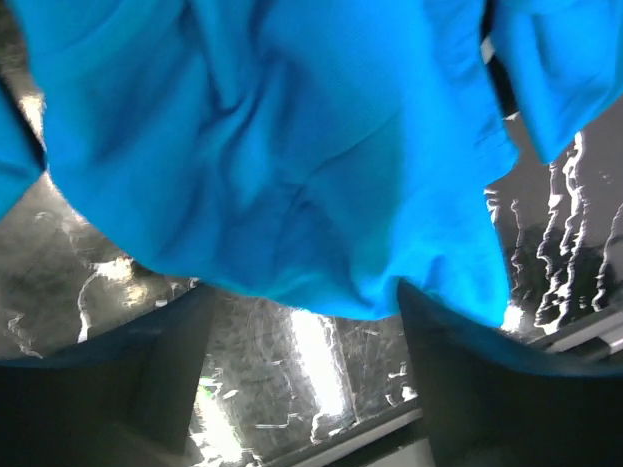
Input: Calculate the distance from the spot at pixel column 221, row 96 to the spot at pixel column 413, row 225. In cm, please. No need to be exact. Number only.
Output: 7
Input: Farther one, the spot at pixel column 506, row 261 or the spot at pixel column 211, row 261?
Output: spot at pixel column 506, row 261
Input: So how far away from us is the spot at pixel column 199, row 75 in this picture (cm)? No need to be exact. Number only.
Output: 11
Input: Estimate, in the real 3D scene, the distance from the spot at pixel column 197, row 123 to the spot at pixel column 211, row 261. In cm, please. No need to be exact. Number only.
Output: 4
